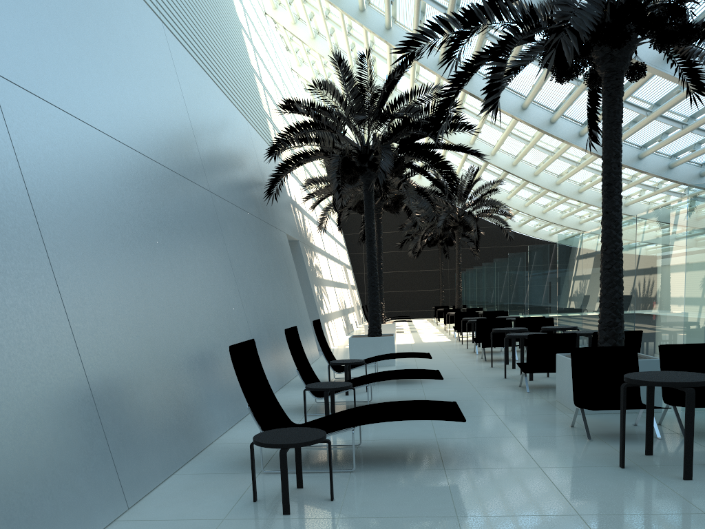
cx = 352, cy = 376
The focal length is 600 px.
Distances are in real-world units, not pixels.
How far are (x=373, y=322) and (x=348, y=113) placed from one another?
4361mm

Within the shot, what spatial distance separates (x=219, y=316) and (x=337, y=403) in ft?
6.83

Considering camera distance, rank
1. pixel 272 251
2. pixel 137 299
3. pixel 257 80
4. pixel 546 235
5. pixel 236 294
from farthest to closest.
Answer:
pixel 546 235 → pixel 257 80 → pixel 272 251 → pixel 236 294 → pixel 137 299

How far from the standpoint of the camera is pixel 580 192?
2412 centimetres

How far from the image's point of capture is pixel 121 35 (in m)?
7.02

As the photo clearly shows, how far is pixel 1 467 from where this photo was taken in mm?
3344

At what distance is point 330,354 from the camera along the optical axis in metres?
11.0

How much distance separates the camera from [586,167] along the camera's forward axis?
2131cm

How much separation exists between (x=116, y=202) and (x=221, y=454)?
2647 millimetres

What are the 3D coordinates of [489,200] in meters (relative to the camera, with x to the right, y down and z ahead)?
(5.89, -7.52, 25.72)

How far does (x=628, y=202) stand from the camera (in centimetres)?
2375

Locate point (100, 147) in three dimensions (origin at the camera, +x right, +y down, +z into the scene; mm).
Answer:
(-2383, -2163, 5683)

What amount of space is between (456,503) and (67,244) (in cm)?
355

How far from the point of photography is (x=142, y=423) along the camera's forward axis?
5.12 m

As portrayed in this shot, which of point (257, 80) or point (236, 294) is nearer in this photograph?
point (236, 294)

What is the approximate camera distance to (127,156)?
6.27 meters

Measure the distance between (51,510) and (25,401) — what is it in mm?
685

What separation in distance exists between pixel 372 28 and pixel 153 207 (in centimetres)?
1480

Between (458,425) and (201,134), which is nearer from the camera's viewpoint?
(458,425)

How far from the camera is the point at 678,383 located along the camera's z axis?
465cm

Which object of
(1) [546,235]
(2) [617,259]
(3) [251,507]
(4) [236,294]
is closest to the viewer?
(3) [251,507]

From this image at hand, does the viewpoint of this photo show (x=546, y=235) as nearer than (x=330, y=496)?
No

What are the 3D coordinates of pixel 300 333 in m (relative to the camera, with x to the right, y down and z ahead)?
(-1.19, -0.97, 13.73)
